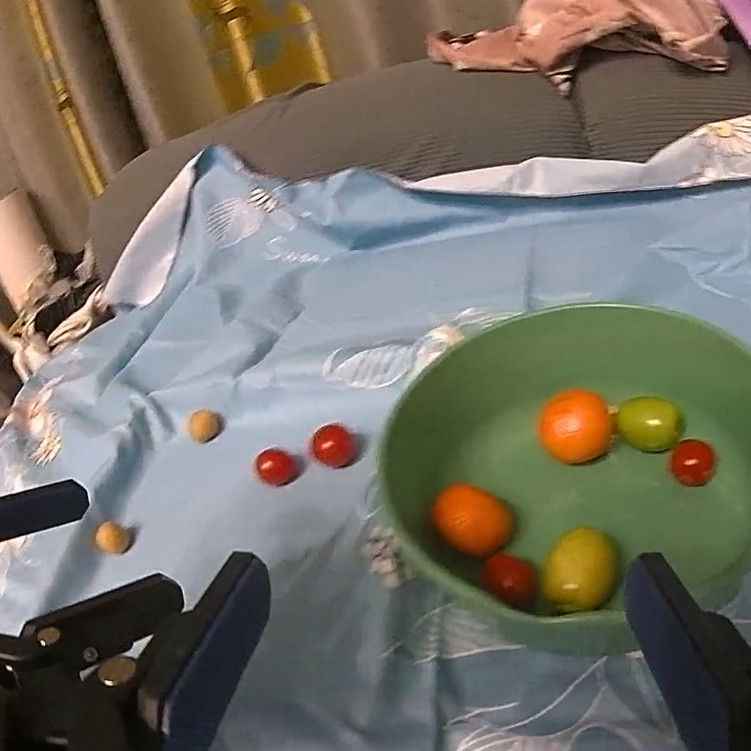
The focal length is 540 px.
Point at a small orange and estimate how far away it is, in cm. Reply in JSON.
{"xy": [473, 519], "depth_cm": 27.2}
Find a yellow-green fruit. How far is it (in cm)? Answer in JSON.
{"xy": [580, 572], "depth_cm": 23.9}
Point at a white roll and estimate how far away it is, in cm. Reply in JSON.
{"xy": [11, 237], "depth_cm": 93.0}
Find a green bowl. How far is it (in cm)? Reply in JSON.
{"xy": [467, 420], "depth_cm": 33.1}
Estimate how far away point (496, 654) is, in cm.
24.7
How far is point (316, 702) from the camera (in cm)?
22.2
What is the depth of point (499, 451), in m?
0.340
